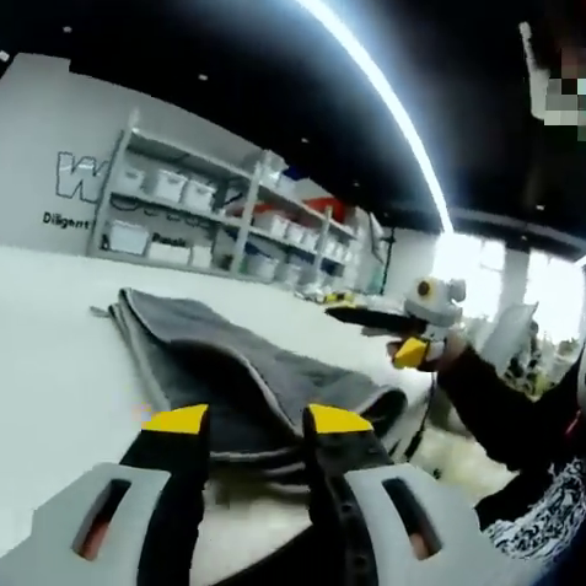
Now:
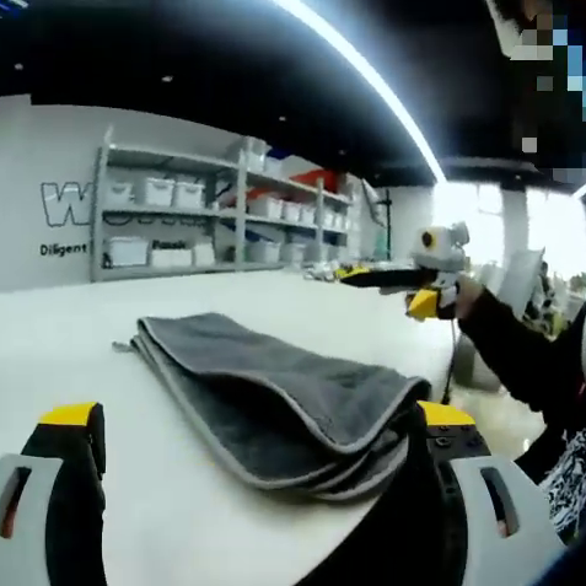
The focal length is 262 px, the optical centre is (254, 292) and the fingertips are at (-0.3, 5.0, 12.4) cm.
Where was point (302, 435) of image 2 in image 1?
[260, 412]
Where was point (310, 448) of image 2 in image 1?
[266, 431]
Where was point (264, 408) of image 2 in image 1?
[227, 381]
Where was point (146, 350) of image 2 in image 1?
[122, 318]
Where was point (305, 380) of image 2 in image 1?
[273, 363]
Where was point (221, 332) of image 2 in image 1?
[201, 316]
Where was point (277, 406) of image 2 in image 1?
[239, 377]
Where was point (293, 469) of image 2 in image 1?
[242, 447]
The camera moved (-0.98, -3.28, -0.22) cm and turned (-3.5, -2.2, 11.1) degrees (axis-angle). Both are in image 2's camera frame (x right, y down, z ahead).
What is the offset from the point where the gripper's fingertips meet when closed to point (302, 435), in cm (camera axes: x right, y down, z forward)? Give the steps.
Same point in image 1: (260, 412)
Lens distortion: too large to triangulate
Depth by eye ≈ 15.9 cm
Right of the camera ≈ 3.3 cm
Down from the camera ≈ 9.9 cm
From the fingertips = (right, down, depth) - fingertips = (3.3, 9.9, 15.9) - (-0.3, 5.0, 12.4) = (3.6, 4.9, 3.5) cm
If I closed now, would that point be between the fingertips? no
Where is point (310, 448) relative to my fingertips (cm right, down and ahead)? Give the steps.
Same point in image 1: (266, 431)
Lens distortion: too large to triangulate
Depth by eye ≈ 14.6 cm
Right of the camera ≈ 3.7 cm
Down from the camera ≈ 10.2 cm
From the fingertips = (right, down, depth) - fingertips = (3.7, 10.2, 14.6) - (-0.3, 5.0, 12.4) = (4.0, 5.2, 2.2) cm
If I closed now, would that point be between the fingertips? no
